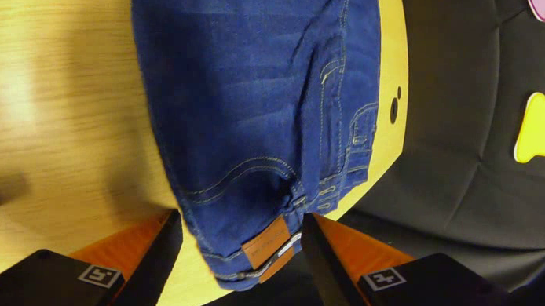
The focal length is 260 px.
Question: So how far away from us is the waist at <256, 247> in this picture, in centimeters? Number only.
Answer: 16.5

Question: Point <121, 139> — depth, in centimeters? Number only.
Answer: 10.1

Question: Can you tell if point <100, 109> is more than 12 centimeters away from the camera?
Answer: no

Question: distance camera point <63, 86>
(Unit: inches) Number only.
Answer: 2.9

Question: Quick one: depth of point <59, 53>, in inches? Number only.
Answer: 2.6

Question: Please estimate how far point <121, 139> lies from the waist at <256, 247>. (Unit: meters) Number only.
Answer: 0.119

